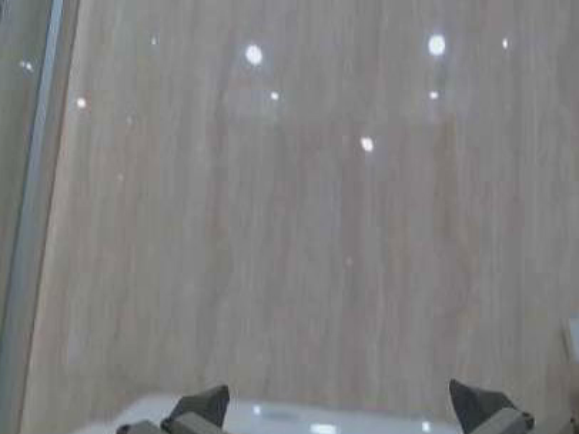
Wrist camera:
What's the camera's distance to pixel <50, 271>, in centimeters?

95.4

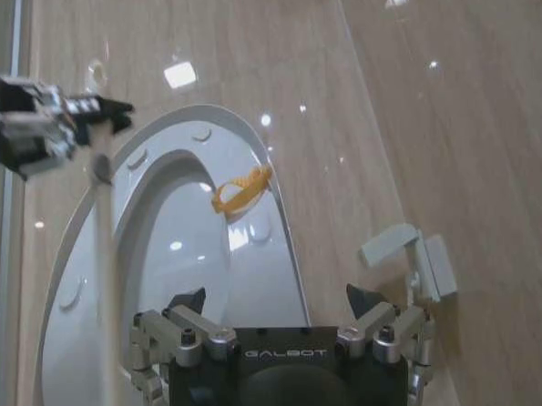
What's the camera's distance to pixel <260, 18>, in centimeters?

100.3

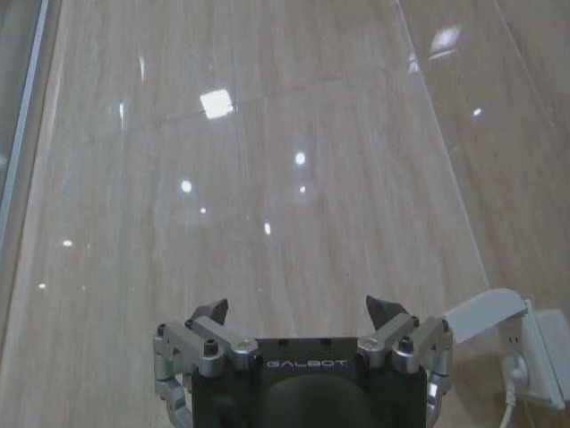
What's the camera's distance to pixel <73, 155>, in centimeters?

77.7

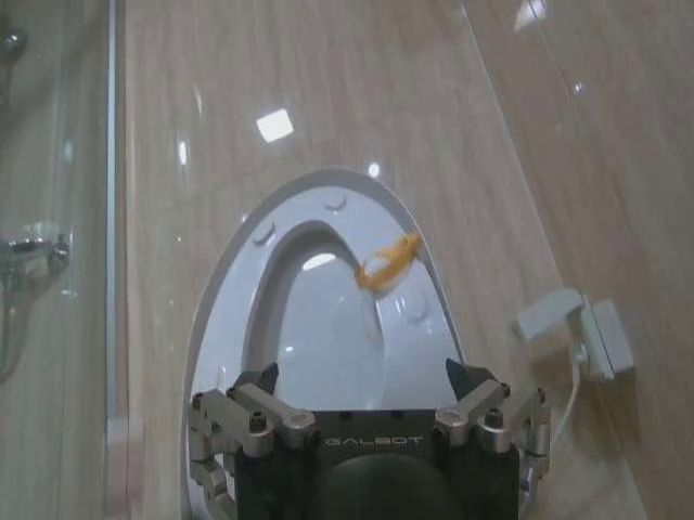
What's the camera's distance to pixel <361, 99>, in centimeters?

101.8

